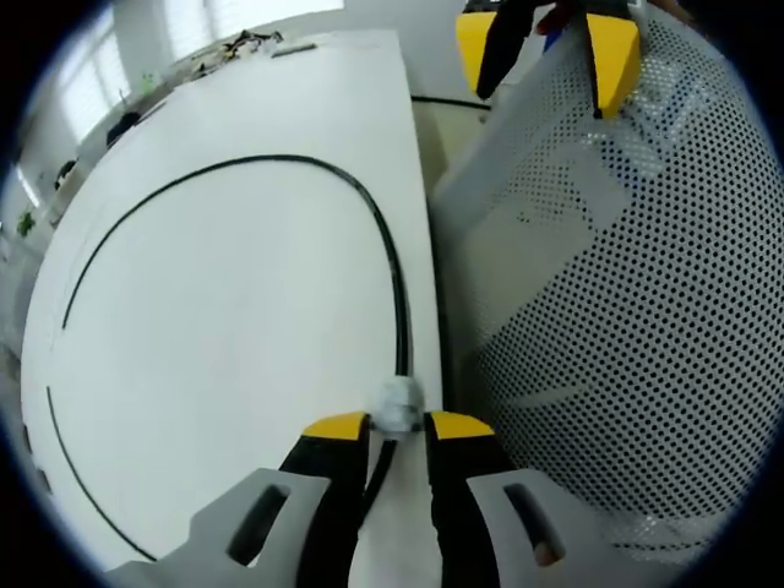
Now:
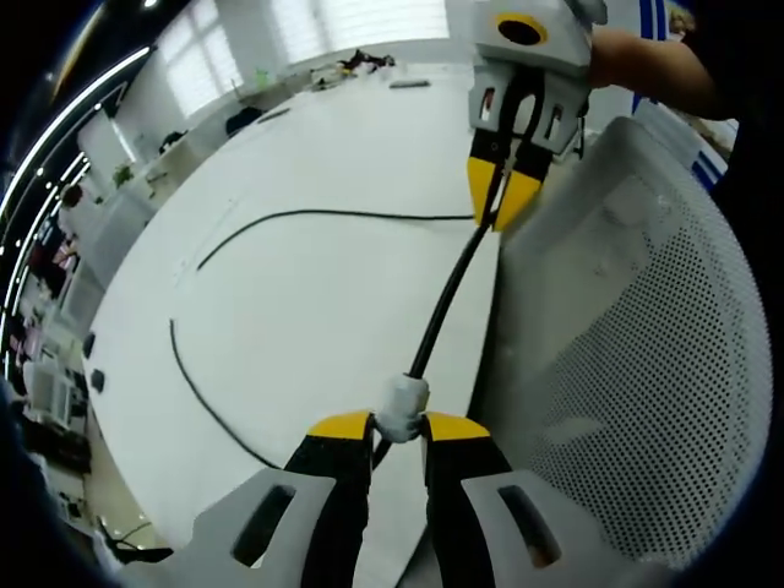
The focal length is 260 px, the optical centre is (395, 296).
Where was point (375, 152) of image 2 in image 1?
[242, 113]
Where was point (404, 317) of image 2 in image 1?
[284, 348]
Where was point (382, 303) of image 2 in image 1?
[243, 327]
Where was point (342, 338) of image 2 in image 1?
[197, 405]
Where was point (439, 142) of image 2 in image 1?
[324, 87]
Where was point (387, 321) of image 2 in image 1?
[256, 361]
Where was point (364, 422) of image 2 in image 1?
on the gripper
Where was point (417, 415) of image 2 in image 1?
on the gripper
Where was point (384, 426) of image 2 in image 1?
on the gripper
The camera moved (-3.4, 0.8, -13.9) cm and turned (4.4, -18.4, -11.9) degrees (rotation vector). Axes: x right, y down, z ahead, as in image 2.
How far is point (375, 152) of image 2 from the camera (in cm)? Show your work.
Same point in image 1: (242, 113)
Lens distortion: too large to triangulate
Depth by eye ≈ 49.4 cm
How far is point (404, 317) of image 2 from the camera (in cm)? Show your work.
Same point in image 1: (284, 348)
Lens distortion: too large to triangulate
Depth by eye ≈ 28.7 cm
